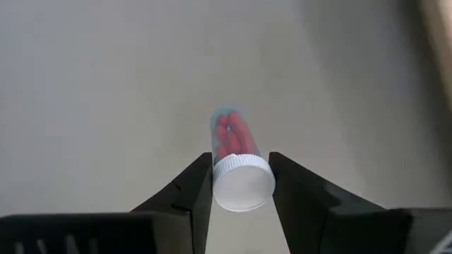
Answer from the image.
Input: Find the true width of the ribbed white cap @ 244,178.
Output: 25 mm
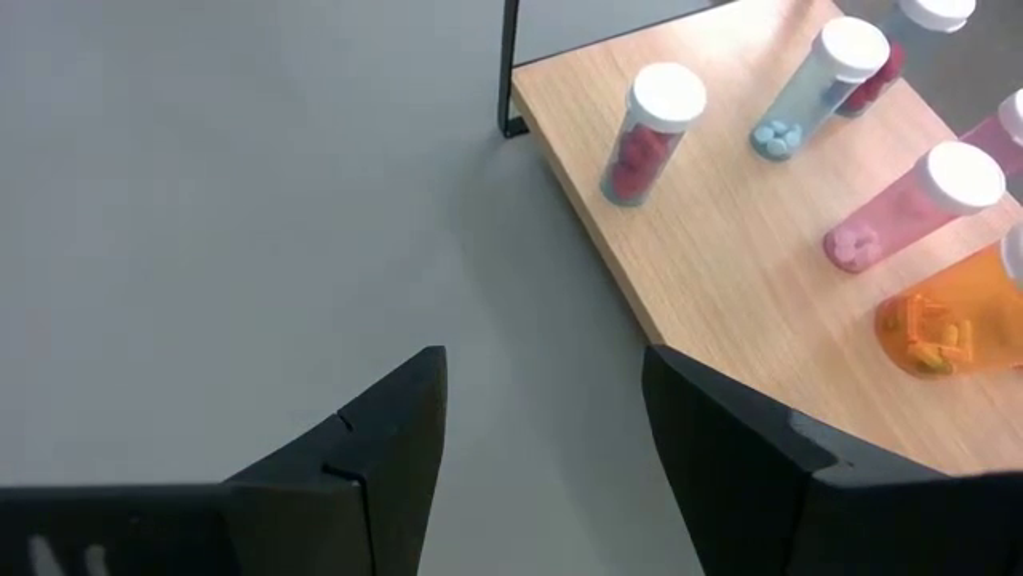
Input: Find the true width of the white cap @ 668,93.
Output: 25 mm
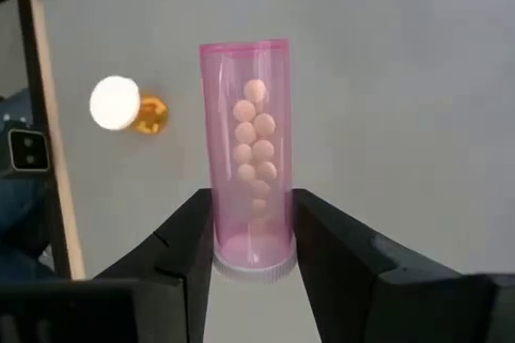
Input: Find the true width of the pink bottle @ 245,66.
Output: 21 mm
